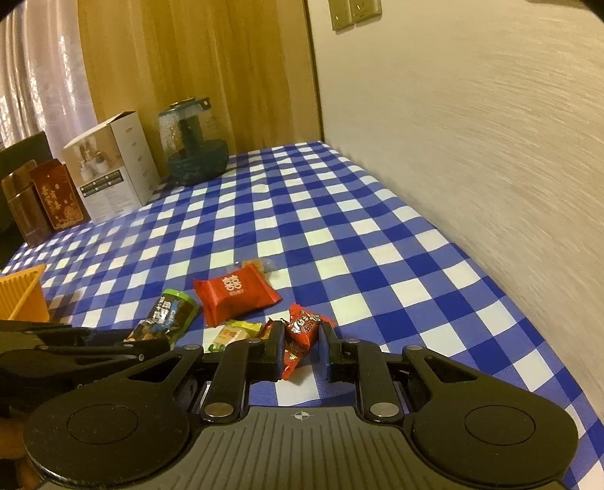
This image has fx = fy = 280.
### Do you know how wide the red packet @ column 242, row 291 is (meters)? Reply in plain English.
The width across the red packet @ column 242, row 291 works out to 0.036 m.

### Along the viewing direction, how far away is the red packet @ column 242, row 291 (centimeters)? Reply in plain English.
Along the camera's viewing axis, the red packet @ column 242, row 291 is 22.9 cm out.

